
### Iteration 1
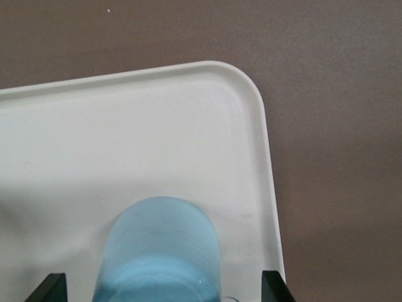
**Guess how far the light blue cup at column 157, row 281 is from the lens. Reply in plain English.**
The light blue cup at column 157, row 281 appears at a camera distance of 130 mm.


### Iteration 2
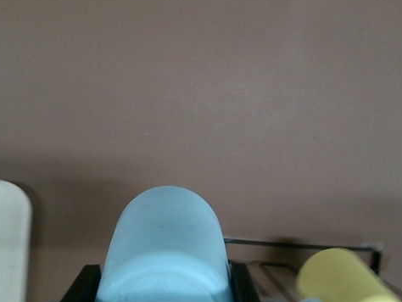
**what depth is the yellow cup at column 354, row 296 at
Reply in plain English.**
The yellow cup at column 354, row 296 has a depth from the camera of 292 mm.

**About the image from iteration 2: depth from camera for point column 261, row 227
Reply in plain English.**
The image puts point column 261, row 227 at a depth of 431 mm.

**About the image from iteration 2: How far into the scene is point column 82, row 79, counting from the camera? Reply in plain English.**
In camera coordinates, point column 82, row 79 has a depth of 377 mm.

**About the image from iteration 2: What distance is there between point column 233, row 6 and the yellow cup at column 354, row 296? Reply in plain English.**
The distance of point column 233, row 6 from the yellow cup at column 354, row 296 is about 339 mm.

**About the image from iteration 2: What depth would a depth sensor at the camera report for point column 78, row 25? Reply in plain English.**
The estimated depth of point column 78, row 25 from the camera is 372 mm.

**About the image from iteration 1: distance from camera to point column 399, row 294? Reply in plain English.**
The camera is separated from point column 399, row 294 by 235 mm.

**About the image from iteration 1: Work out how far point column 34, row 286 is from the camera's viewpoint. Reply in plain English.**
The distance between the camera and point column 34, row 286 comes out to 207 mm.

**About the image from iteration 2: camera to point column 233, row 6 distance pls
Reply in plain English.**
Looking through the camera, point column 233, row 6 is about 405 mm away.

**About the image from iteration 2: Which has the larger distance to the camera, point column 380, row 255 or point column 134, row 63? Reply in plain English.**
Of point column 380, row 255 and point column 134, row 63, the one sitting further away is point column 380, row 255.

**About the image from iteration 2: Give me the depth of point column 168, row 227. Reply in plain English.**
Point column 168, row 227 lies at roughly 149 mm from the camera.

